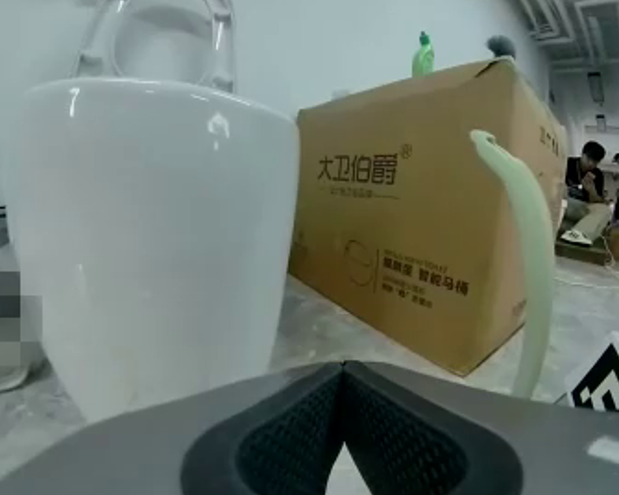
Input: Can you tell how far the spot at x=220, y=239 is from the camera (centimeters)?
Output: Approximately 21.5 centimeters.
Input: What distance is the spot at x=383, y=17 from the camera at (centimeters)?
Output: Approximately 109.1 centimeters.
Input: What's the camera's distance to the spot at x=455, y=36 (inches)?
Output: Approximately 55.3 inches.
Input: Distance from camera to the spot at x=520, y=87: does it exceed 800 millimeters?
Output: No.
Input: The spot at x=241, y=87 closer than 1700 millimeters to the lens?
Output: Yes.
